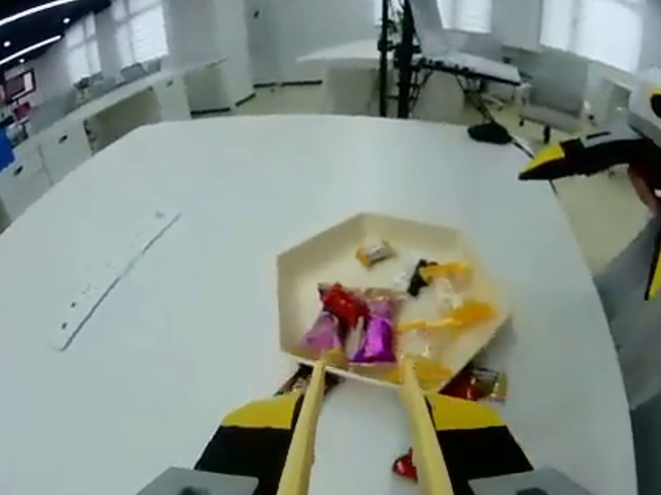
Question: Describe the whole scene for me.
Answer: A gripper with yellow and black parts reaches over a white table towards a pale, angular tray holding small, brightly wrapped items. A few more wrapped items lie on the table beside the tray, and a long white strip lies to the left. Behind the table is a bright room with windows and pale furniture, and another yellow and black device is visible on the right.

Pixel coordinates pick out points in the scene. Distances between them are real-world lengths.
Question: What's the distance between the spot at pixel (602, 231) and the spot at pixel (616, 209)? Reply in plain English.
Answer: They're about 43 cm apart.

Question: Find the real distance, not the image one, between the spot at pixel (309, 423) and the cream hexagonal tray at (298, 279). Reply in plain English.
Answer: About 25 cm.

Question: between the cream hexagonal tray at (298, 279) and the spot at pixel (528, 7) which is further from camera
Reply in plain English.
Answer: The spot at pixel (528, 7) lies farther out.

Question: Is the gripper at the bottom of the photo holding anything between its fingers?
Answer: No, nothing appears to be held.

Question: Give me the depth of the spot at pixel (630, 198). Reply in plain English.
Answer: About 177 cm from the camera.

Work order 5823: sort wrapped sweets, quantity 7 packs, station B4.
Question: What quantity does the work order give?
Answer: 7 packs

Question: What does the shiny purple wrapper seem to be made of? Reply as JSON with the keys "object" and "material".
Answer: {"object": "shiny purple wrapper", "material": "foil or plastic film"}

